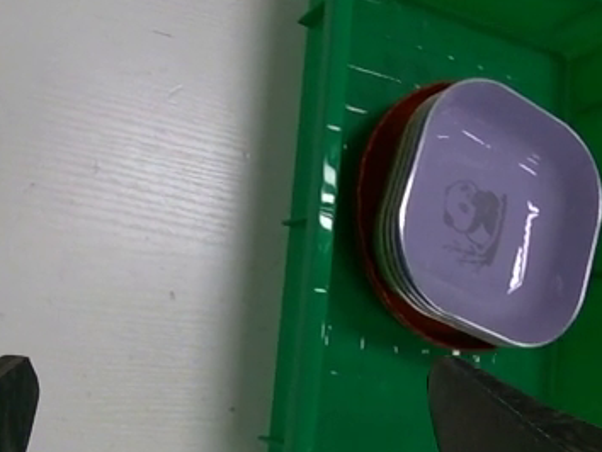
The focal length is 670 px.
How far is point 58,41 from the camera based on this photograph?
1.161 ft

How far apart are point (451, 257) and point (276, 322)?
116mm

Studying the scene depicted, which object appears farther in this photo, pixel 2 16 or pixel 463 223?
pixel 463 223

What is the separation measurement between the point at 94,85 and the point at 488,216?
0.821ft

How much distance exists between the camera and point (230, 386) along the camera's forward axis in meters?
0.37

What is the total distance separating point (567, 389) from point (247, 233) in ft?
0.82

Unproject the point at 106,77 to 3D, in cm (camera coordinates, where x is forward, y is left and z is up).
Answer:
(36.2, 10.6, 8.0)

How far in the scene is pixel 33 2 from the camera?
351 mm

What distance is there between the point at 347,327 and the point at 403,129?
0.396 feet

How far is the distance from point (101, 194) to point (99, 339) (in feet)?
0.25

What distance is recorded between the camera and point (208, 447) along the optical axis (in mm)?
356

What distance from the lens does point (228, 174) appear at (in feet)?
1.27

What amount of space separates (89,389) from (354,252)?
17.5 cm

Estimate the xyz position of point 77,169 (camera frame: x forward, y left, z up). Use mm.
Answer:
(348, 118, 30)

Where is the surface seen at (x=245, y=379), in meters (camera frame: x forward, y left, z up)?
(0.372, 0.032, -0.088)

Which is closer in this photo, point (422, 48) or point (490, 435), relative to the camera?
point (490, 435)

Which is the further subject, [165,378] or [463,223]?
[463,223]

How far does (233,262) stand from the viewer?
38.0 centimetres

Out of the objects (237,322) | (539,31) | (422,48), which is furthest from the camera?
(539,31)

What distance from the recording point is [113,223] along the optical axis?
0.35 m

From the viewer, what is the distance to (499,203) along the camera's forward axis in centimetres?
43.5

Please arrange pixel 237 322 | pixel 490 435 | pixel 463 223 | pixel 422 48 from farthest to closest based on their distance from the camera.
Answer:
pixel 422 48 → pixel 463 223 → pixel 237 322 → pixel 490 435

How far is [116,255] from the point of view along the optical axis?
350 mm
